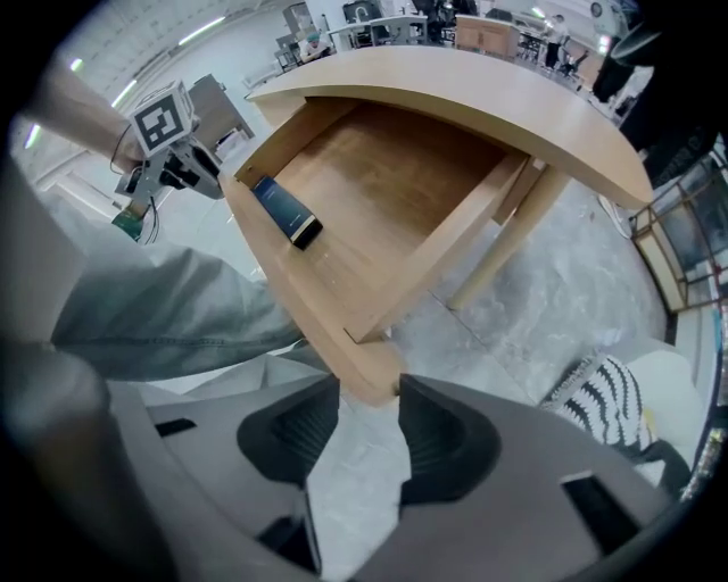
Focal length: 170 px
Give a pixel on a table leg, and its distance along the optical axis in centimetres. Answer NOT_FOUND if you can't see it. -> column 505, row 246, 19.9 cm
